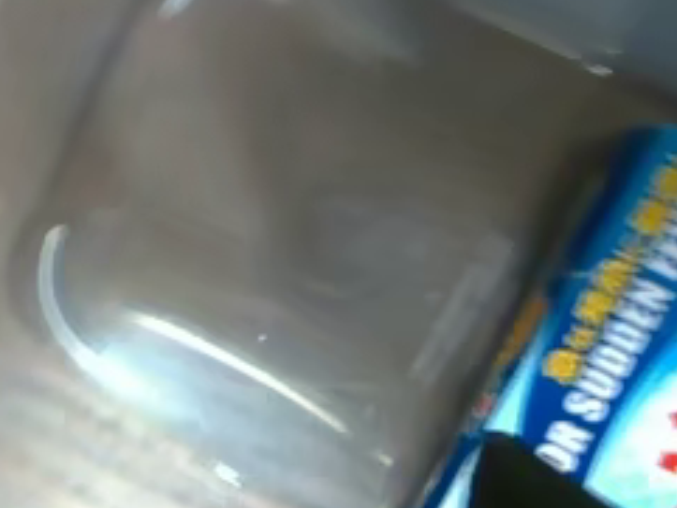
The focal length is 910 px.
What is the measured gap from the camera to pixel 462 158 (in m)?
0.199

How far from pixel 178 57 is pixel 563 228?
8.8 cm

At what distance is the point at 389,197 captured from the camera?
0.199m

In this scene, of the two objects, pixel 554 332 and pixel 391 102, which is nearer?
pixel 554 332

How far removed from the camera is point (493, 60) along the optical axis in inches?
7.80

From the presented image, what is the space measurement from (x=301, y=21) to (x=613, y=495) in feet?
0.355

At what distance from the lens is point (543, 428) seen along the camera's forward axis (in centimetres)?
17.3

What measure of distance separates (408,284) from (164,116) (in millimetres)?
64

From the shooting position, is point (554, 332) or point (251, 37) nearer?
point (554, 332)

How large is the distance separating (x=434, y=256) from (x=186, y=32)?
7.2 centimetres

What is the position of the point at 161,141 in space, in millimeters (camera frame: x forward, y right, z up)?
(198, -39, 25)

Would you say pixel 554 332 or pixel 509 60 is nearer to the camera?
pixel 554 332

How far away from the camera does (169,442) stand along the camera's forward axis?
20.3 cm

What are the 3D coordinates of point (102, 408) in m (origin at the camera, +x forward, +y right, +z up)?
(0.202, -0.053, -0.035)

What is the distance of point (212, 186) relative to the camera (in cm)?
19.8

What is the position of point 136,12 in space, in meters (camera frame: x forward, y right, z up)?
(0.196, -0.045, 0.054)

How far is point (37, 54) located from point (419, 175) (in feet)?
0.291

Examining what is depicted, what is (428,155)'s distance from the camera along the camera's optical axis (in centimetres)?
19.9

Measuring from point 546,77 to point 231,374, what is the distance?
9.1 centimetres

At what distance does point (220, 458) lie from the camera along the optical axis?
0.203m

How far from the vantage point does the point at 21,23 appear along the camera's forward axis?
196mm
